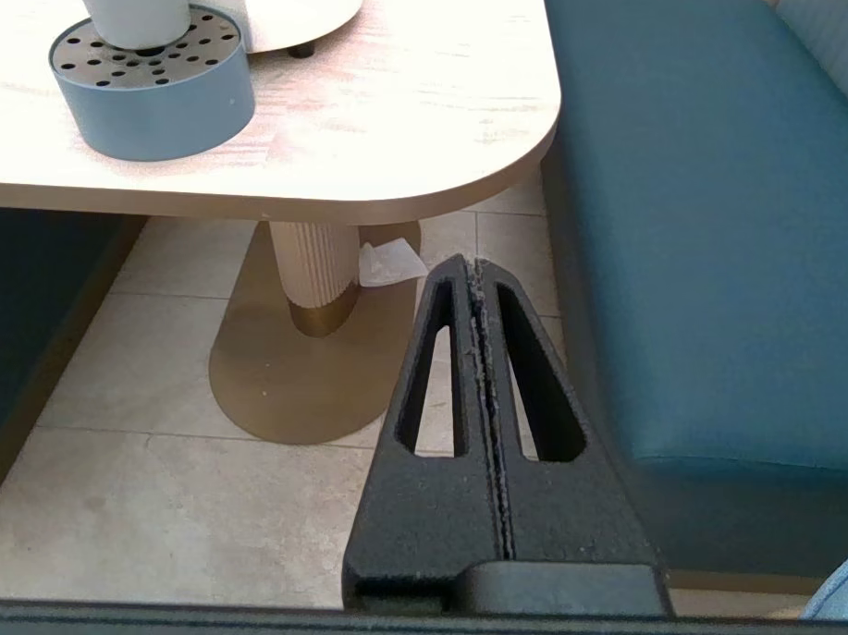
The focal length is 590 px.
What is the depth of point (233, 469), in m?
1.023
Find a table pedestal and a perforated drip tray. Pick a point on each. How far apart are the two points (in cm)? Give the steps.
Table pedestal: pixel (303, 382), depth ≈ 114.3 cm
Perforated drip tray: pixel (90, 63), depth ≈ 36.8 cm
Difference in the image plane ≈ 30.1 cm
Depth difference = 114.3 - 36.8 = 77.5 cm
Total distance = √(difference in the image plane² + depth difference²) = √(30.1² + 77.5²) = 83.1 cm
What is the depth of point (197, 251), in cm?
136.6
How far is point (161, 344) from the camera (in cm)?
118.3
